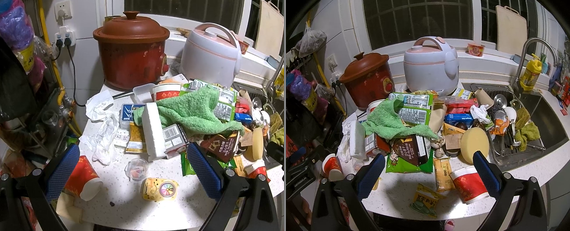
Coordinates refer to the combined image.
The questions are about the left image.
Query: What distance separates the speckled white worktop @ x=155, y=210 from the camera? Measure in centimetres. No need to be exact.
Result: About 21 centimetres from the camera.
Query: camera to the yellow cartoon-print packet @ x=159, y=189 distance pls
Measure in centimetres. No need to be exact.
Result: The camera is 22 centimetres from the yellow cartoon-print packet @ x=159, y=189.
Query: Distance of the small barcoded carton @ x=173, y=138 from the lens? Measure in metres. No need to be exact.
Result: It's about 0.25 metres away.
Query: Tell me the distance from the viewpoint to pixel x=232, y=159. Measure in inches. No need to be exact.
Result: 10 inches.
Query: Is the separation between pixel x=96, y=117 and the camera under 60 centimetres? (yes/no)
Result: yes
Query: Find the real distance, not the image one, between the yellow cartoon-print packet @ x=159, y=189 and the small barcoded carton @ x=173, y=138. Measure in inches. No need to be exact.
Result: Looks like 4 inches.
